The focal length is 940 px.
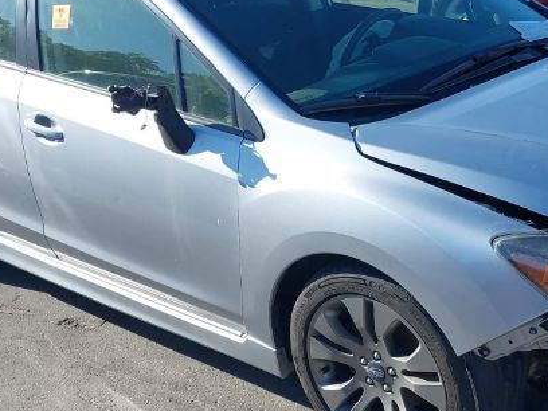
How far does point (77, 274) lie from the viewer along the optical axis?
425 cm

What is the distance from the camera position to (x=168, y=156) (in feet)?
11.4

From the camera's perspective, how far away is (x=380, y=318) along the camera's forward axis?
3014mm

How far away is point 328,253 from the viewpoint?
3068mm

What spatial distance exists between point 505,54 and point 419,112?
72 centimetres

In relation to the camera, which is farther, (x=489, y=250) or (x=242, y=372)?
(x=242, y=372)

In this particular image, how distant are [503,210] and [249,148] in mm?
948

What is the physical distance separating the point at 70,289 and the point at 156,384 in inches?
26.6

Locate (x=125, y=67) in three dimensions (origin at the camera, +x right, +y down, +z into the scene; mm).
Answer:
(-571, -532, 3744)

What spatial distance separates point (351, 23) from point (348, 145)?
989mm

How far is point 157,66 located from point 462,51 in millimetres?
1194

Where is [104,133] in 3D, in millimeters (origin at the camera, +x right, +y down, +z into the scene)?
(-653, -276, 3737)

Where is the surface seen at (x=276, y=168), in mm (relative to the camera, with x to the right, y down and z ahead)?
(8, -123, 3177)

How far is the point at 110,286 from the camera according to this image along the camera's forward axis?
408 centimetres

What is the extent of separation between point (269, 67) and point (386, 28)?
67 centimetres

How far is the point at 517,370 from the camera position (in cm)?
282

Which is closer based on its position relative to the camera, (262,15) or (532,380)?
(532,380)

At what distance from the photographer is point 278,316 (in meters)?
3.40

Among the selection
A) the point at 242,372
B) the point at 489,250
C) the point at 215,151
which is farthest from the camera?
the point at 242,372

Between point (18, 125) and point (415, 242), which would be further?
point (18, 125)

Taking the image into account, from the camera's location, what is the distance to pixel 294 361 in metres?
3.40

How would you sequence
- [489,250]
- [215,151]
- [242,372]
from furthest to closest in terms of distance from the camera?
[242,372] > [215,151] > [489,250]

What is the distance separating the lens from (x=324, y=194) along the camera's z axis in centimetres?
303
